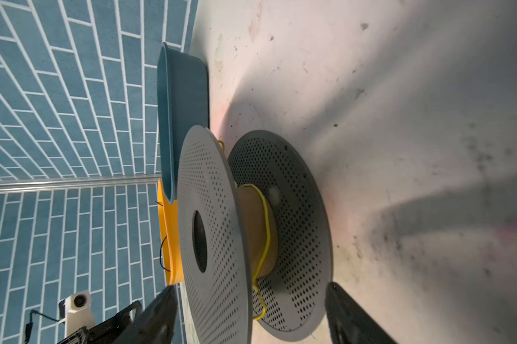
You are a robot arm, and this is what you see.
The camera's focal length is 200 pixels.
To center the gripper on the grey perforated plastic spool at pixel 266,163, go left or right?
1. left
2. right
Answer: 2
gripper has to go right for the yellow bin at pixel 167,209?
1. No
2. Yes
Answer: 1
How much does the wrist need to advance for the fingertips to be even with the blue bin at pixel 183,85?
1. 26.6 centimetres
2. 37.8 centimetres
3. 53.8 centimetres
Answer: 1
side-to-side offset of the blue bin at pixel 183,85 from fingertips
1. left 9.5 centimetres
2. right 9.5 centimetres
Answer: 1
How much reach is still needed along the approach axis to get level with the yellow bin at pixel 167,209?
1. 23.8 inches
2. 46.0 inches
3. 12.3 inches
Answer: 3
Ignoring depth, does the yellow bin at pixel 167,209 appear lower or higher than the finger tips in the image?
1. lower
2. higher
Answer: 2
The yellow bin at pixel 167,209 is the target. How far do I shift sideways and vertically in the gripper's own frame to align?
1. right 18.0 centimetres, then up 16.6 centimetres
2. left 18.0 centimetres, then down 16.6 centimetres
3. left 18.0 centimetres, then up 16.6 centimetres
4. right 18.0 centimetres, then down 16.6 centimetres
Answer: 2
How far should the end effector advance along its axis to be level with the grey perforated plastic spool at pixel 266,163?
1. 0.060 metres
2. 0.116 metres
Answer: 2
